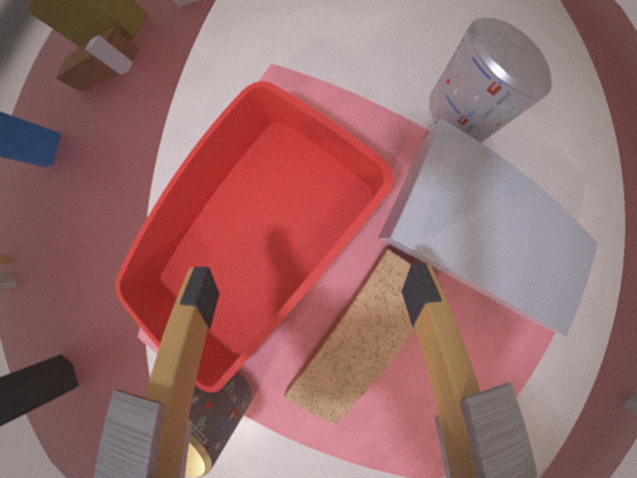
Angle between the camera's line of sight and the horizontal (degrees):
85°
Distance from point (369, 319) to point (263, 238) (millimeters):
114 millimetres
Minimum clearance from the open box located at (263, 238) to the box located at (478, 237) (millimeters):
14 millimetres
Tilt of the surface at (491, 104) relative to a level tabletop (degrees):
90°
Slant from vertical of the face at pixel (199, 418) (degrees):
0°
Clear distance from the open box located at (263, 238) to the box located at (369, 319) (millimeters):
29 millimetres
